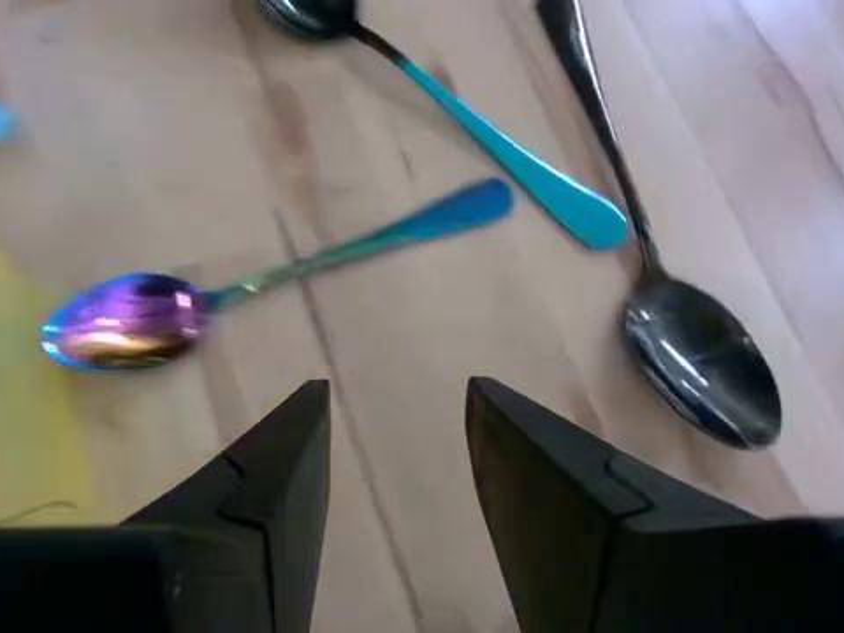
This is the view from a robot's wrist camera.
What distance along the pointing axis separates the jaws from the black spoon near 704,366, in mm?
88mm
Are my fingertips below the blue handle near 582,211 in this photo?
Yes
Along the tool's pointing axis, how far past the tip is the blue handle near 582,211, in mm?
128mm
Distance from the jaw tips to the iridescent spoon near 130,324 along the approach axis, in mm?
81mm
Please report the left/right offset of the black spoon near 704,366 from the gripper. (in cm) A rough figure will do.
Right: 11cm
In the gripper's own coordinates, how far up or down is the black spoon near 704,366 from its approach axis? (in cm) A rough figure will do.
Down: 3cm
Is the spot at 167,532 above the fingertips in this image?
No
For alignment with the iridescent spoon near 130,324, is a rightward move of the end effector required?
No
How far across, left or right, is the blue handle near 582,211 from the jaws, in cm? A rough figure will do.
Right: 8cm
